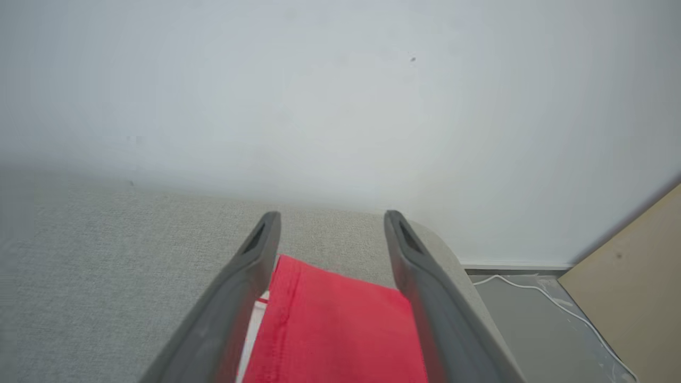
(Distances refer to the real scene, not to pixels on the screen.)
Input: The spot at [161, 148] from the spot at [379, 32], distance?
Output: About 347 mm
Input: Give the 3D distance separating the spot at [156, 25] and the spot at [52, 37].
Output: About 122 mm
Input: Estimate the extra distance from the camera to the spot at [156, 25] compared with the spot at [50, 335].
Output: About 118 mm
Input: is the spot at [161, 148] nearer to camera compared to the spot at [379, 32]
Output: No
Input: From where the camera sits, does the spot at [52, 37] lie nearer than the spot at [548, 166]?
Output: Yes
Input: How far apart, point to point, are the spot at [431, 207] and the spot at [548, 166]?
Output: About 237 mm
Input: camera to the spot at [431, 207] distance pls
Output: About 533 mm
